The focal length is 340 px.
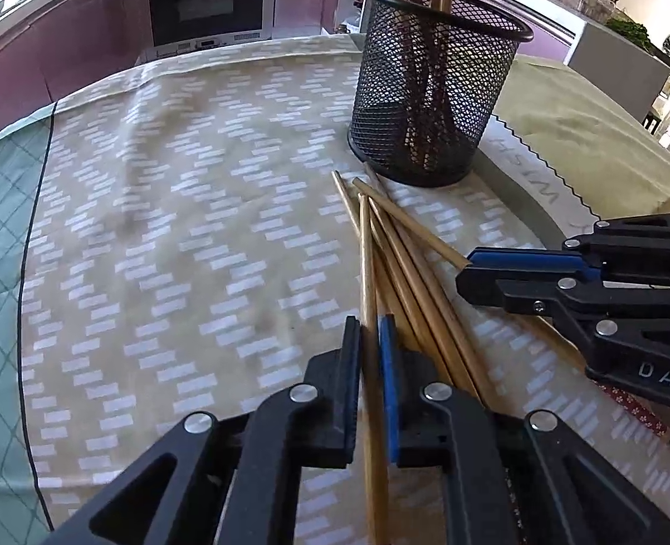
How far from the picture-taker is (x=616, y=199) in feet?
0.65

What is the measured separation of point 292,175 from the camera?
0.18 m

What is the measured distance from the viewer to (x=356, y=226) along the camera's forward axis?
0.532ft

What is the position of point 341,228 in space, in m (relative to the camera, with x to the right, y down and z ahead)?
(0.003, -0.021, 0.162)

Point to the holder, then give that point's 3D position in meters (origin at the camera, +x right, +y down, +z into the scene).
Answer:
(433, 101), at (0.045, -0.080, 0.141)

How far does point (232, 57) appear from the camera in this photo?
0.23 metres

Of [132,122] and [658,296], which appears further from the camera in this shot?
[132,122]

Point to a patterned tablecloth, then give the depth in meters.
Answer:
(171, 240), 0.149 meters

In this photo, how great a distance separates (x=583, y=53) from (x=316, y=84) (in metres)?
0.66

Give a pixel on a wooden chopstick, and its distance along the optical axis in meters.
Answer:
(367, 257), 0.146 meters

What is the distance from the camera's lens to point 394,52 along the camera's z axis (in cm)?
13.1

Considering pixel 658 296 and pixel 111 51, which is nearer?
pixel 658 296

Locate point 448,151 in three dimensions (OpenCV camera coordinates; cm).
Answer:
(6.0, -6.4, 16.7)

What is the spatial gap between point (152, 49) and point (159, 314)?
240.2 cm

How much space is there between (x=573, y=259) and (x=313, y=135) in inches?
6.33

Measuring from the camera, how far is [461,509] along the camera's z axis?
1.88 inches

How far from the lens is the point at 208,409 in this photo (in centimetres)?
11.2

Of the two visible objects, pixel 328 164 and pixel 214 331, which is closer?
pixel 214 331

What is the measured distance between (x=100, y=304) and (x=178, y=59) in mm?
208

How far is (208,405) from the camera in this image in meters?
0.11
